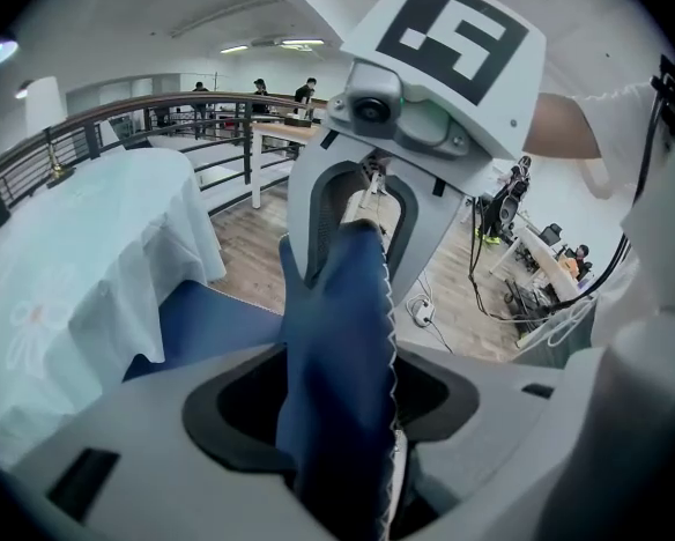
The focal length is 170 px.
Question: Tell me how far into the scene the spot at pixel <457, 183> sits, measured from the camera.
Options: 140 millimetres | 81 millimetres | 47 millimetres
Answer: 81 millimetres

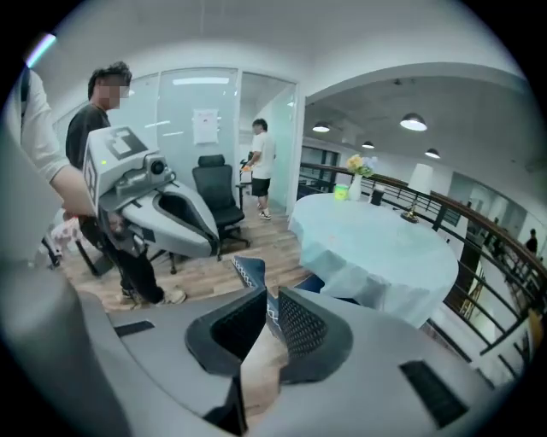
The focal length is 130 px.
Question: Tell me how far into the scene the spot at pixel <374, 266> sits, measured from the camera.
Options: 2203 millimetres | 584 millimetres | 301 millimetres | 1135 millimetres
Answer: 301 millimetres

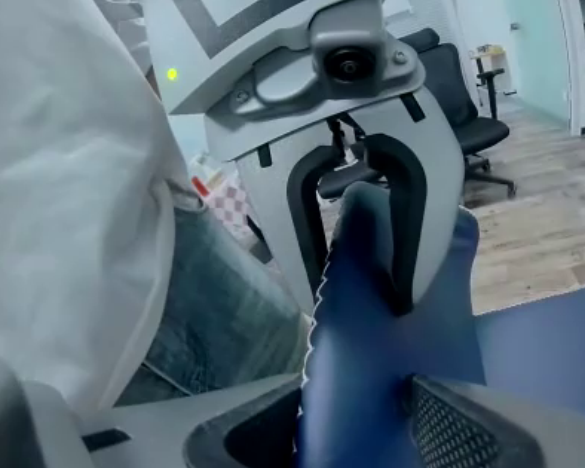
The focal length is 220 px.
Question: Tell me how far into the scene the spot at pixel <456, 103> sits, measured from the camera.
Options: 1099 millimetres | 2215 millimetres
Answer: 1099 millimetres

